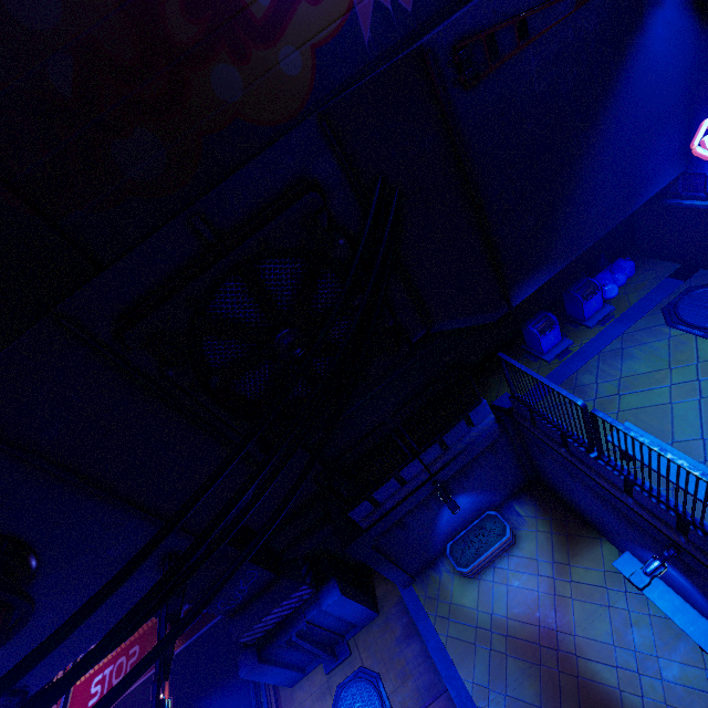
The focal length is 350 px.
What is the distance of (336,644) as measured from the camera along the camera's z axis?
12539 millimetres

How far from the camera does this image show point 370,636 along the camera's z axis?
12.4 meters

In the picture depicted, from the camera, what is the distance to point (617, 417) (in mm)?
9023

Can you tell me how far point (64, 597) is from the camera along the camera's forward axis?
23.0 feet

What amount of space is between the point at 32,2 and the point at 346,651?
57.8ft

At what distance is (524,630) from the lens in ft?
34.1

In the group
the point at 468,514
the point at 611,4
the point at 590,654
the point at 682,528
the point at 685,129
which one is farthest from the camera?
the point at 468,514

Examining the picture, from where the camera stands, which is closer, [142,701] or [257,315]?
[257,315]

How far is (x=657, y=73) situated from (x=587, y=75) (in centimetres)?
191

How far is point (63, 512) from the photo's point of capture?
6.23 meters

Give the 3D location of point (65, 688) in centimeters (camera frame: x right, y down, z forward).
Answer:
(-289, 336, 355)

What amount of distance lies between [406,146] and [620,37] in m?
4.35

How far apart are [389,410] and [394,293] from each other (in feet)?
14.9

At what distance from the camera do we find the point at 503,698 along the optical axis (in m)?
9.68

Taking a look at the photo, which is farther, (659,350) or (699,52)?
(659,350)

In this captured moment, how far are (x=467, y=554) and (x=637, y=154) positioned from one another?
39.3 feet

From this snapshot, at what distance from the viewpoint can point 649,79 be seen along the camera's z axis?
7.02 meters

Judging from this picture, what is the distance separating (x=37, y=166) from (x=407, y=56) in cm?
634

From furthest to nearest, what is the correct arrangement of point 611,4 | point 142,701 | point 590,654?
point 142,701 → point 590,654 → point 611,4

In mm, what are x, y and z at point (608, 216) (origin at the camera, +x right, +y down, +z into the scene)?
(5926, -3201, 8227)

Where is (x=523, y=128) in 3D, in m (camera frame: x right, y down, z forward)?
(3.09, -4.10, 6.44)

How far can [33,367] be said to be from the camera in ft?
19.0

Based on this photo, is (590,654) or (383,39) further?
(590,654)
